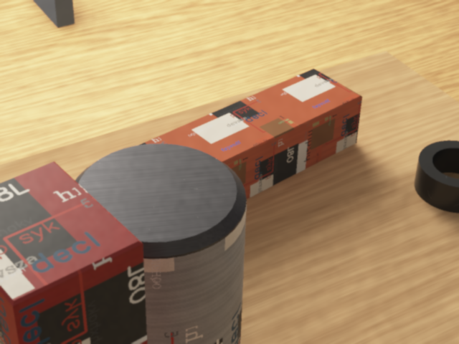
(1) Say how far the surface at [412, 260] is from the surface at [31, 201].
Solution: 12.1 in
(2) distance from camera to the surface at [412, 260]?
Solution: 20.4 in
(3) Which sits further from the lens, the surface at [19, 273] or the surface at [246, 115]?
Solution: The surface at [246, 115]
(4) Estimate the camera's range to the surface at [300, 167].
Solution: 22.7 in
